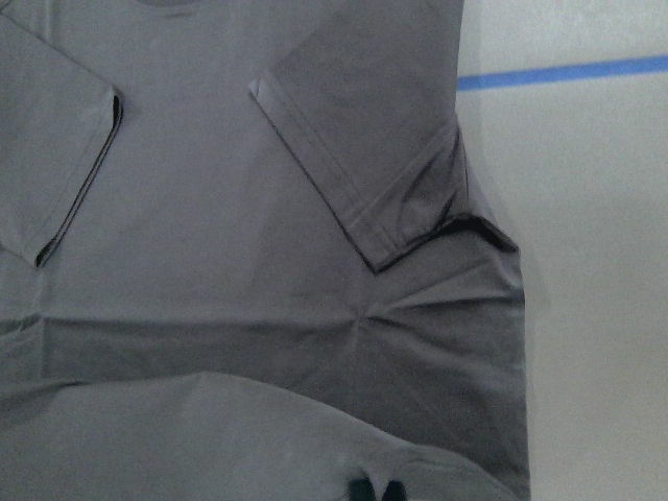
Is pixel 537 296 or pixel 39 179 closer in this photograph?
pixel 537 296

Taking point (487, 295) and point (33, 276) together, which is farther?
point (33, 276)

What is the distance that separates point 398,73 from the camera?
340 mm

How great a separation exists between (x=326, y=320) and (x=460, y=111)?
0.558ft

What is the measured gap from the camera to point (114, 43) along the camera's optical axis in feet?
1.365

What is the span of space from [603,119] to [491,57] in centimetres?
8.2

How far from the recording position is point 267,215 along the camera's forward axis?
1.171 feet

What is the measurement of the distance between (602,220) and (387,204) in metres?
0.133

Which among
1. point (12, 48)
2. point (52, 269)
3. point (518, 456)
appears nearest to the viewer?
point (518, 456)

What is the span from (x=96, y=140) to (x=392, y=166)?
0.256 m

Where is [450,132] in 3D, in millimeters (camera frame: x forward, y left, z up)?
(323, -77, 78)

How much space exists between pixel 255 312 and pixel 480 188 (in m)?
0.179

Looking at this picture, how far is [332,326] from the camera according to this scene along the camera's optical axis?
0.332 meters

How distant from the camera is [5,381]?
0.385 metres

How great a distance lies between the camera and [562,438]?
0.966 ft

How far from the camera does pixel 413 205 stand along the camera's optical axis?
1.062 feet

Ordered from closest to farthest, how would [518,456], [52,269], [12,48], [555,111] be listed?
[518,456]
[555,111]
[52,269]
[12,48]

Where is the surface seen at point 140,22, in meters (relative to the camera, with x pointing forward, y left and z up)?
(0.410, 0.166, 0.193)

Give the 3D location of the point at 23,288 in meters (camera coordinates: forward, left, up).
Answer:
(0.409, 0.265, -0.034)

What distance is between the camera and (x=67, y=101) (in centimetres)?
42.3

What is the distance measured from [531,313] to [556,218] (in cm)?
6.2

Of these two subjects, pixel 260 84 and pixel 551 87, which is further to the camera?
pixel 260 84

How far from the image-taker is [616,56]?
302 millimetres
